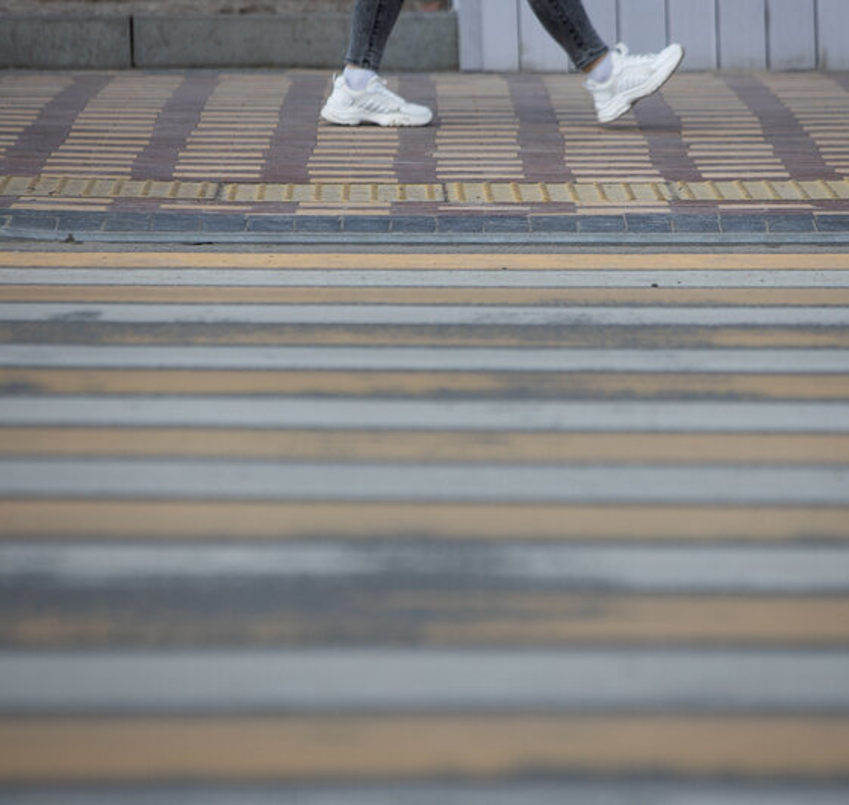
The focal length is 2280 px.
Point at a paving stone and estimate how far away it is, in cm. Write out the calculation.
Location: (790, 223)
Opposite edges: (766, 223), (814, 223)
Apparent size = 814 - 766 = 48 px
Real size ~ 10.0 cm
Depth = focal length * real size / apparent size = 2280 * 10.0 / 48 = 475.0 cm
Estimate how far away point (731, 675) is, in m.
3.226
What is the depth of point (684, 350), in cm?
401.5
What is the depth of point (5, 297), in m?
4.247
